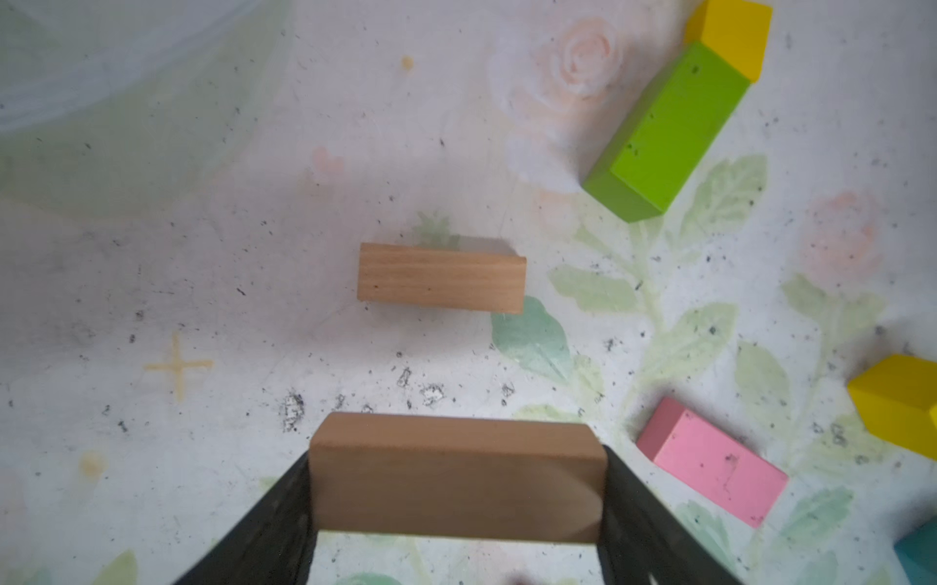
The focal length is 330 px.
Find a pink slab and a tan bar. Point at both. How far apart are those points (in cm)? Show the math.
Pink slab: at (691, 449), depth ≈ 15.2 cm
Tan bar: at (405, 275), depth ≈ 14.7 cm
Difference in the image plane ≈ 15.1 cm
Depth difference = 15.2 - 14.7 = 0.5 cm
Distance = √(difference in the image plane² + depth difference²) = √(15.1² + 0.5²) = 15.1 cm
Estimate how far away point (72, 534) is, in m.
0.165
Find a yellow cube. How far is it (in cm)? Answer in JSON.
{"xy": [727, 25], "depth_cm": 14.4}
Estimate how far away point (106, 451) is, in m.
0.164
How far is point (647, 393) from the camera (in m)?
0.166
